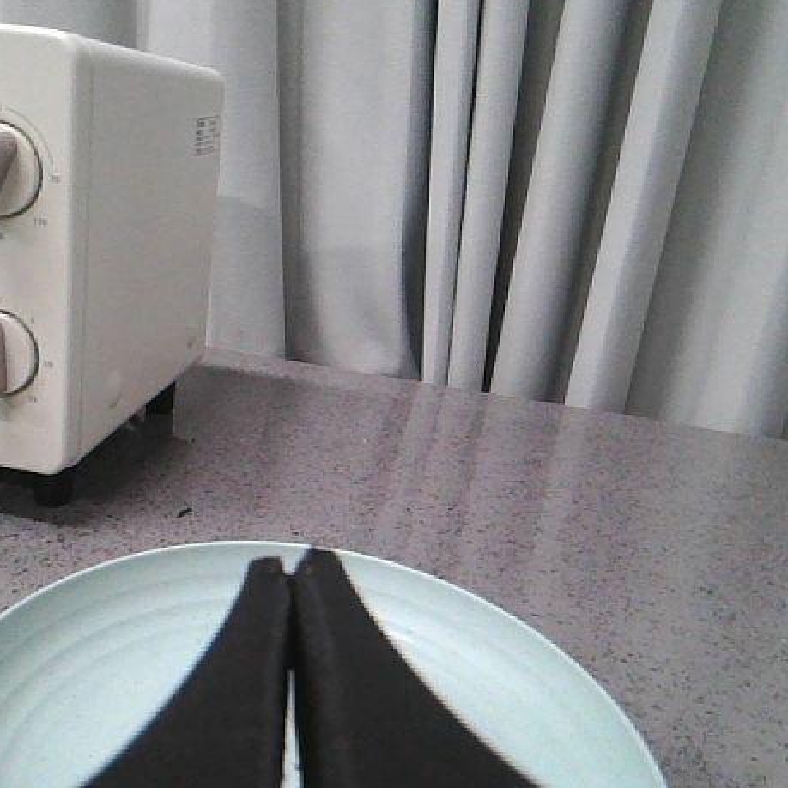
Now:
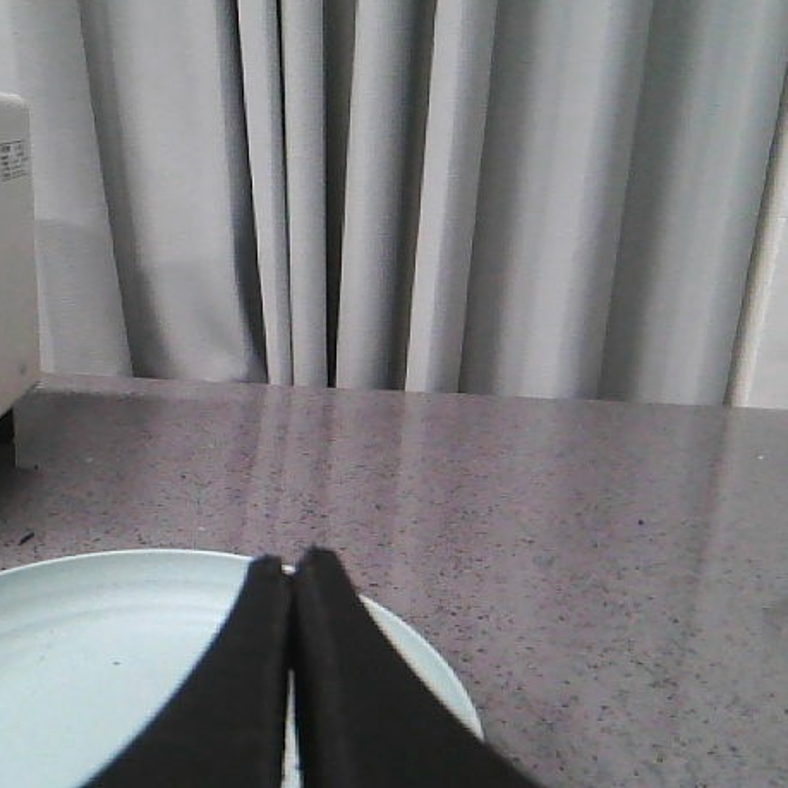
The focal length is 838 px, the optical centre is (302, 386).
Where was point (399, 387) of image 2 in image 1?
[559, 399]
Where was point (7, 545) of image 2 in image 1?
[166, 516]
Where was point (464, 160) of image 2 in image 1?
[663, 166]
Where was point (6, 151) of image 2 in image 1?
[200, 127]
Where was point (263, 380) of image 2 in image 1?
[416, 377]
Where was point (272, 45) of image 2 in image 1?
[469, 32]
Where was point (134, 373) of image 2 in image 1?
[287, 355]
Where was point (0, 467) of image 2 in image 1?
[161, 437]
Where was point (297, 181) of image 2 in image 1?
[478, 175]
